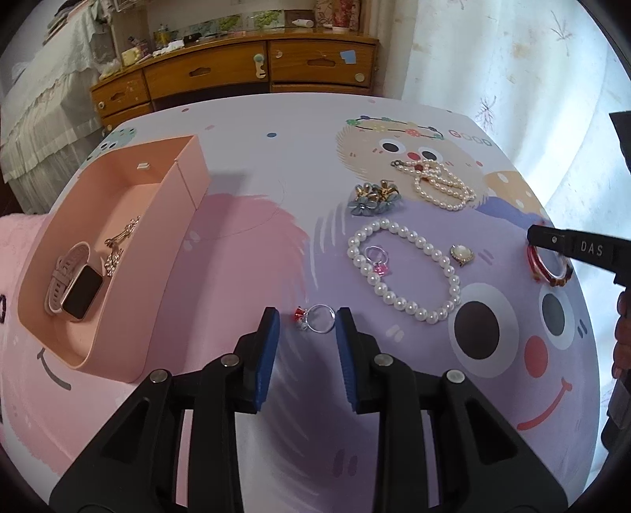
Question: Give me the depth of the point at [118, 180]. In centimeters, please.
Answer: Roughly 18.7 centimeters from the viewpoint.

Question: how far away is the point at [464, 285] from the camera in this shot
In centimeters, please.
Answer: 14.4 centimeters, roughly.

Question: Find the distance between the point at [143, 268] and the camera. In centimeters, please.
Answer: Somewhere near 11.6 centimeters.

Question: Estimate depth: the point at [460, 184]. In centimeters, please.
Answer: The depth is 20.0 centimeters.

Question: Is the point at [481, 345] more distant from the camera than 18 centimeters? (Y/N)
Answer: N.

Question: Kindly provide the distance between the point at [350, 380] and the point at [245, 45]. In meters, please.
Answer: Best guess: 0.886 meters.

